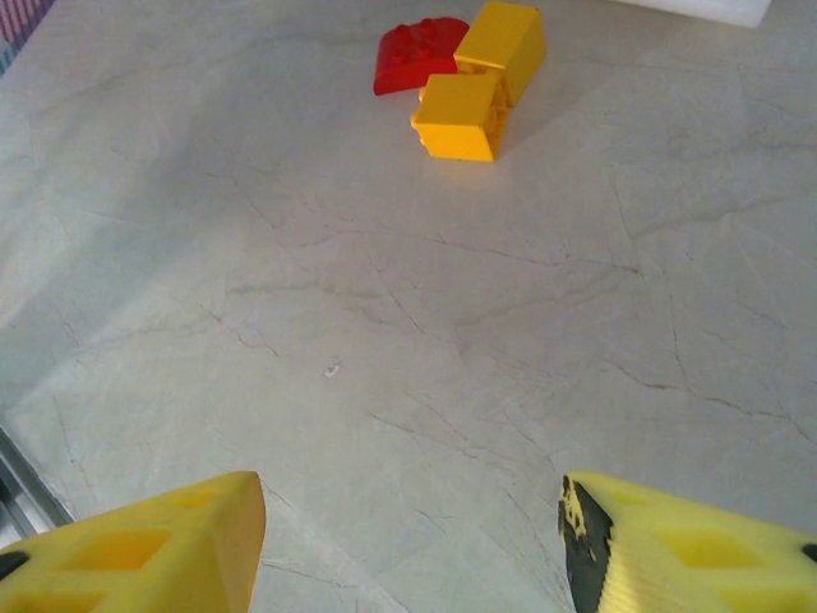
Is the gripper going to be short of the red brick at x=419, y=56 even after moving 12 centimeters in the direction it points? (yes/no)
Yes
how far left-right is the red brick at x=419, y=56 relative to the hand
In the left-right direction, the red brick at x=419, y=56 is displaced from the claw by 0.7 centimeters right.
How far should the fingers shift up or down, in the wrist frame, to be in line with the red brick at x=419, y=56?
In end-effector coordinates, the vertical delta from the gripper's pointing axis to the red brick at x=419, y=56 is 7.6 centimeters up.
